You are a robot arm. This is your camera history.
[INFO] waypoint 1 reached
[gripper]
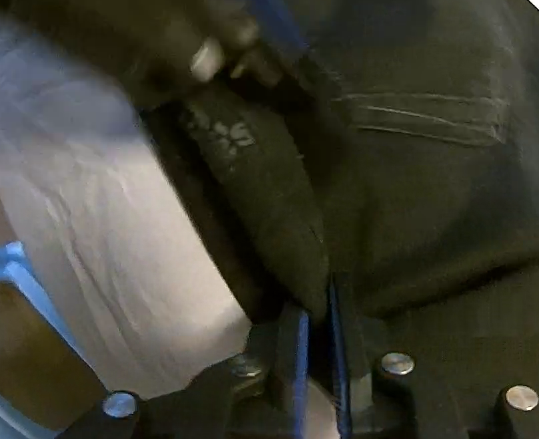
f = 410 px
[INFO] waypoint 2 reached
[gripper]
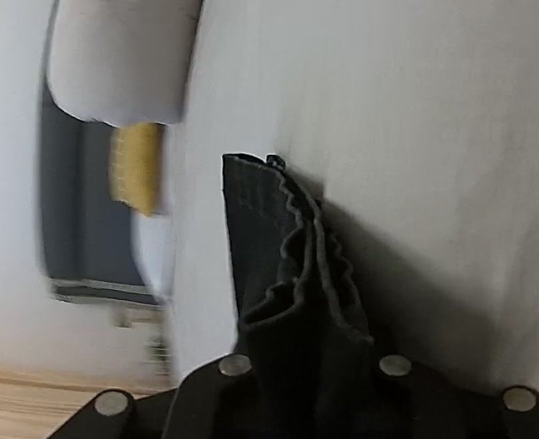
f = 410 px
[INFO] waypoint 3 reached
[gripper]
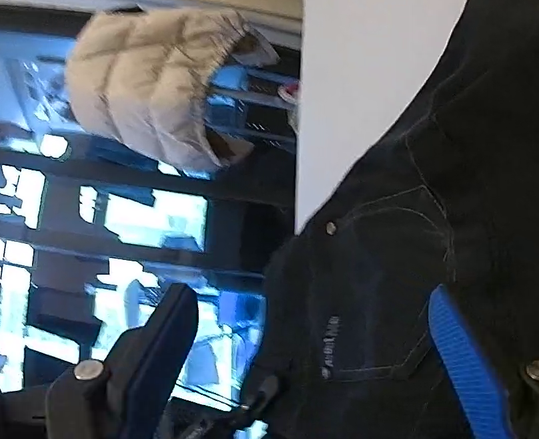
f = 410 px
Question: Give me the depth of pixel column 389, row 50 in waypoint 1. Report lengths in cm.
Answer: 15.9

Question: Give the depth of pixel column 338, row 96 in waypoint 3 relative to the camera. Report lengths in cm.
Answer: 40.8

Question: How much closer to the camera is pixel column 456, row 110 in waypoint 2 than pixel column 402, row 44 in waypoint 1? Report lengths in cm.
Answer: 4.7

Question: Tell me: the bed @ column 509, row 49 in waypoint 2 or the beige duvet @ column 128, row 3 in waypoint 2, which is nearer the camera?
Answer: bed

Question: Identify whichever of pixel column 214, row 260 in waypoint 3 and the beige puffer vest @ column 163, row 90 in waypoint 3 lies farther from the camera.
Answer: pixel column 214, row 260 in waypoint 3

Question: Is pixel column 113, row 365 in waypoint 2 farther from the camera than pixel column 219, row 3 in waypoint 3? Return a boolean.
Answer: True

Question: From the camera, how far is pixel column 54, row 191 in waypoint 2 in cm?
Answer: 179.6

